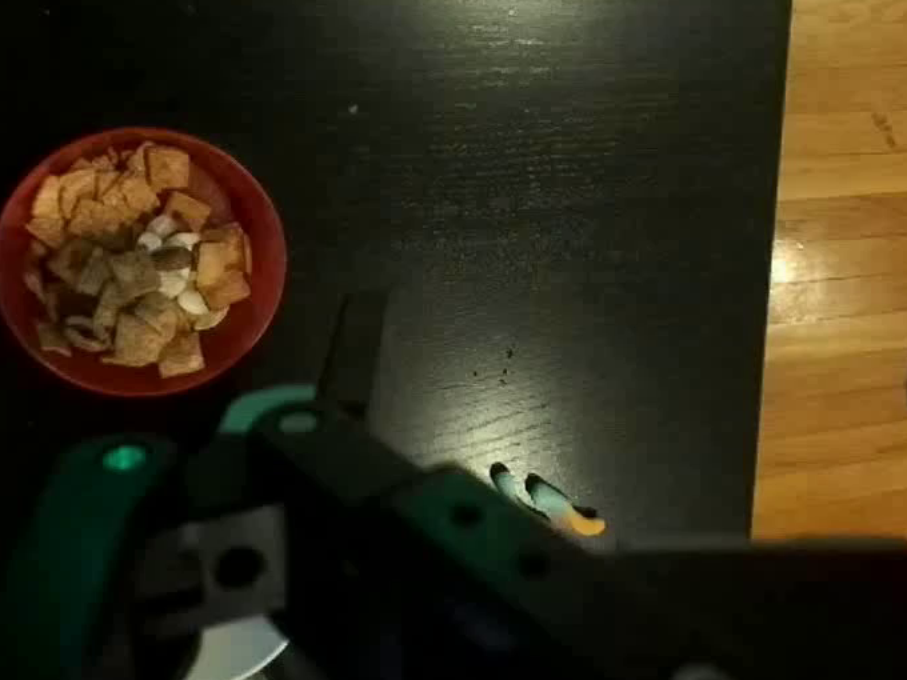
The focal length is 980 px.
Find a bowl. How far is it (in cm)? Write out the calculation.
Position in the image: (226, 186)
Opposite edges: (138, 127), (138, 396)
Span in the image = 396 - 127 = 269 px
Actual span ≈ 12.1 cm
Depth = focal length · actual span / span in the image = 980 · 12.1 / 269 = 44.1 cm
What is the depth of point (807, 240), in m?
1.456
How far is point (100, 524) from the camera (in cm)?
9.8
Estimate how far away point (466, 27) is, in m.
0.480
